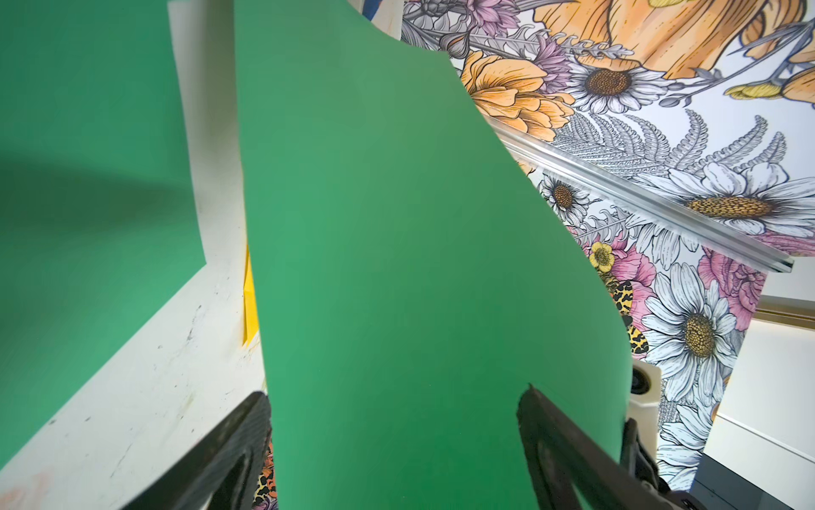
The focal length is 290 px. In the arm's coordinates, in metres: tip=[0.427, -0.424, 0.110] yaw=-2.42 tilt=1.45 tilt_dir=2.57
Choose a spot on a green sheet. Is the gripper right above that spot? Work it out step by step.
Green sheet: at (100, 239)
Where the gripper would land: (95, 285)
Offset right in the image ≈ 0.015 m
Offset up in the image ≈ 0.002 m
Image right, in the arm's axes = (cos(yaw), sin(yaw)) = (cos(-2.42), sin(-2.42)) = (-0.751, -0.661)
Image up, in the arm's axes = (-sin(yaw), cos(yaw)) = (0.661, -0.751)
Move = offset right × image right + offset up × image up = 0.015 × (-0.751, -0.661) + 0.002 × (0.661, -0.751) = (-0.010, -0.011) m
Goal = tip + move = (0.427, -0.424) + (-0.010, -0.011) = (0.417, -0.435) m
Length of the move = √((-0.010)² + (-0.011)²) = 0.015 m
Lined up (within 0.02 m)? 0.015 < 0.02, so yes
